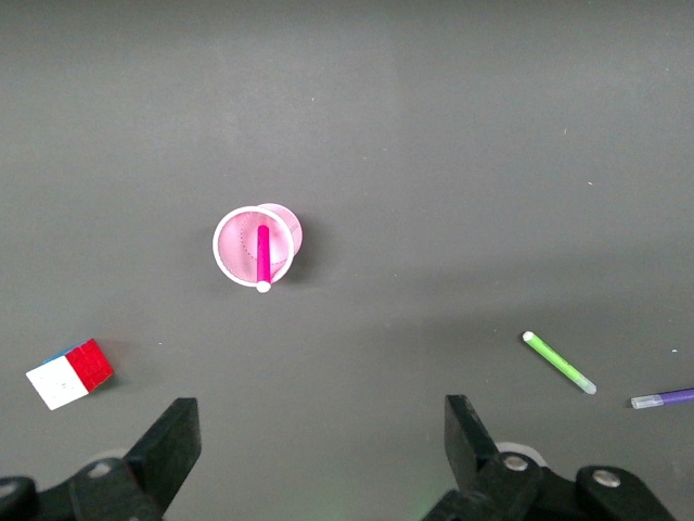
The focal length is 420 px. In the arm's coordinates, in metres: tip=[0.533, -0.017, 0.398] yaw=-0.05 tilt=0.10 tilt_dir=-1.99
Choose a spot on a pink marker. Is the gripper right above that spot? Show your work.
Pink marker: pixel (264, 284)
Where the gripper would land: (353, 257)
Gap right in the picture ~ -0.094 m
Gap up in the picture ~ -0.011 m
Picture right, in the arm's axes = (cos(yaw), sin(yaw)) = (cos(-0.05), sin(-0.05)) = (0.999, -0.050)
Picture up, in the arm's axes = (-sin(yaw), cos(yaw)) = (0.050, 0.999)
Move = gap right * picture right + gap up * picture up = -0.094 * (0.999, -0.050) + (-0.011) * (0.050, 0.999) = (-0.094, -0.006) m
New position = tip + move = (0.533, -0.017) + (-0.094, -0.006) = (0.439, -0.023) m
Length of the move = sqrt((-0.094)**2 + (-0.006)**2) = 0.094 m
Lined up (within 0.02 m)? 0.094 >= 0.02, so no
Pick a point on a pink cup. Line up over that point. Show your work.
Pink cup: pixel (234, 243)
Where the gripper would land: (353, 257)
Gap right in the picture ~ -0.144 m
Gap up in the picture ~ 0.026 m
Picture right, in the arm's axes = (cos(yaw), sin(yaw)) = (cos(-0.05), sin(-0.05)) = (0.999, -0.050)
Picture up, in the arm's axes = (-sin(yaw), cos(yaw)) = (0.050, 0.999)
Move = gap right * picture right + gap up * picture up = -0.144 * (0.999, -0.050) + 0.026 * (0.050, 0.999) = (-0.143, 0.033) m
New position = tip + move = (0.533, -0.017) + (-0.143, 0.033) = (0.390, 0.016) m
Length of the move = sqrt((-0.143)**2 + 0.033**2) = 0.147 m
Already lined up (within 0.02 m)? 0.147 >= 0.02, so no
